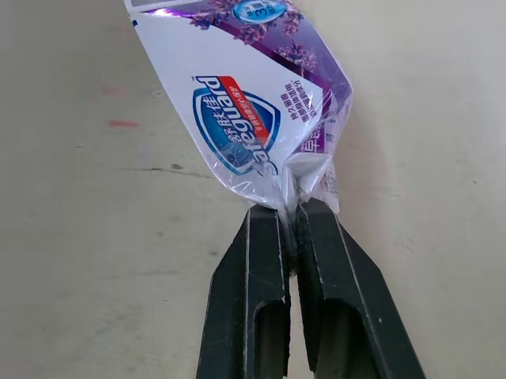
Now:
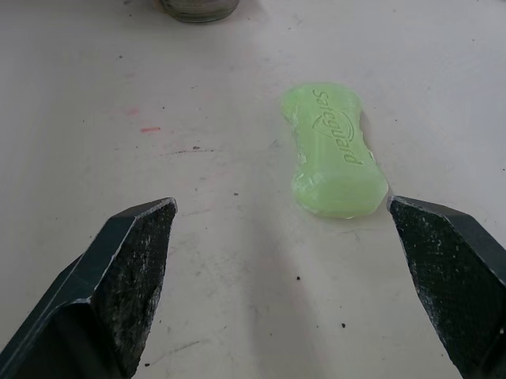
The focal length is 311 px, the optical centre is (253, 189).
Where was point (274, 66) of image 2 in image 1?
hidden
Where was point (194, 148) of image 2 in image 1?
[173, 166]
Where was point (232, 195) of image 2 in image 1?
[207, 254]
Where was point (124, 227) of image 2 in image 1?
on the gripper
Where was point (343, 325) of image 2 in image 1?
out of view
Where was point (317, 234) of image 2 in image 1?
hidden
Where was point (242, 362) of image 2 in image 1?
out of view
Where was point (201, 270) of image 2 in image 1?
[136, 365]
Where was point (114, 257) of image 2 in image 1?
on the gripper
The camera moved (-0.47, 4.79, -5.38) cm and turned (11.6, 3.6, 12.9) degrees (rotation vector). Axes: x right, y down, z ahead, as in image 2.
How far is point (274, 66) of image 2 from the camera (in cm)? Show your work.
Same point in image 1: hidden, so can't triangulate
Depth ≈ 23.0 cm
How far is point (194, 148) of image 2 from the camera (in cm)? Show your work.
Same point in image 1: (173, 166)
Lens distortion: small
With the camera's turn undone = (173, 166) rotated by (-11.6, -3.6, -12.9) degrees = (155, 250)
Parallax in y = 250 − 148 = 102 px
Pixels from centre = 250 − 189 = 61 px
Depth = (focal length × move down − pixels from centre × move ahead) ÷ parallax = (311 × 4.79 − 61 × (-5.38)) ÷ 102 = (1489.69 − (-328.18)) ÷ 102 = 1817.87 ÷ 102 = 17.8 cm
